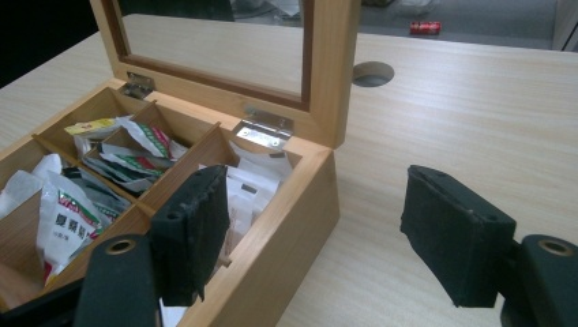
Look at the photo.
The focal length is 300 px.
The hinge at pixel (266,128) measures 20 mm across.
